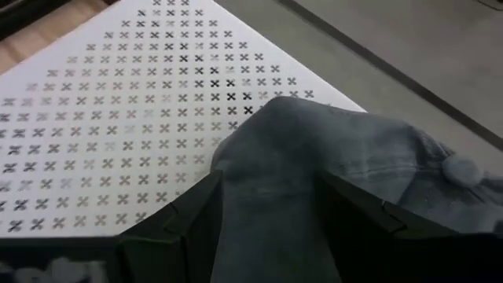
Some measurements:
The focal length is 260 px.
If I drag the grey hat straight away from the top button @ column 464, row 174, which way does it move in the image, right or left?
Left
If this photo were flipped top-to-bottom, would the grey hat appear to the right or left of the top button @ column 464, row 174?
Left
